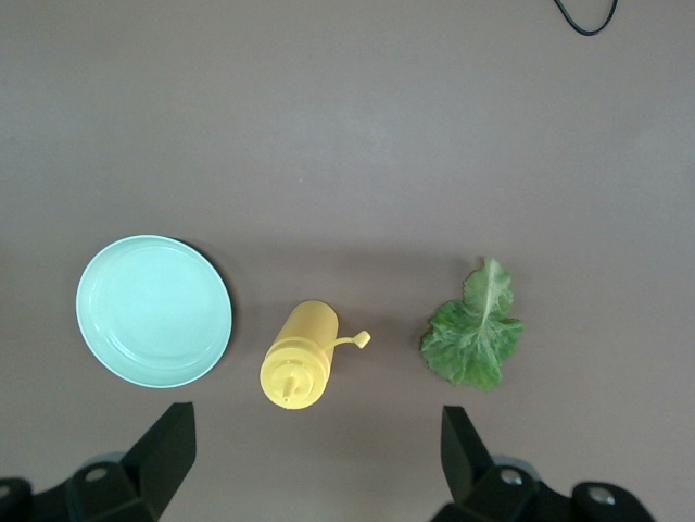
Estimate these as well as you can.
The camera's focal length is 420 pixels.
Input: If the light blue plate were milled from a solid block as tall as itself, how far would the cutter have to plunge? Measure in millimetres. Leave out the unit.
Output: 18
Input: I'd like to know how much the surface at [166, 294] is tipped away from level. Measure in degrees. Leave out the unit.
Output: 1
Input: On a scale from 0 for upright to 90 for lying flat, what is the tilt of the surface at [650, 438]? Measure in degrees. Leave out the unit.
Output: 90
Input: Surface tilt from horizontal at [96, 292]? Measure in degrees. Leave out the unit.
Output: 27
